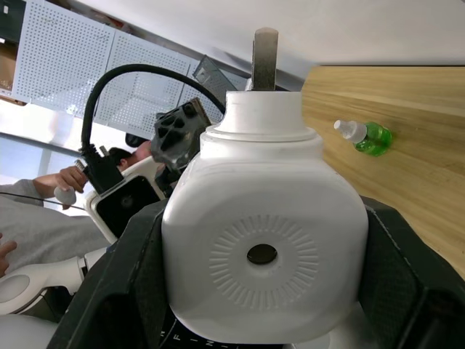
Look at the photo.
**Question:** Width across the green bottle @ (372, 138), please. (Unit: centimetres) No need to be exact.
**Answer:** roughly 4 cm

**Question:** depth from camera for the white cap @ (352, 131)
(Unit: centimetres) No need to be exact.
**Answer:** Roughly 36 cm.

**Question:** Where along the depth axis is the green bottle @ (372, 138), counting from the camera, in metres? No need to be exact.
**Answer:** Roughly 0.37 m.

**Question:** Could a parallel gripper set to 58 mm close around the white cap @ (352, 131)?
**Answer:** Yep

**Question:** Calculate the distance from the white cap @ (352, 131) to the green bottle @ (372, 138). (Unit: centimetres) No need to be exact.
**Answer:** I get 3 cm.

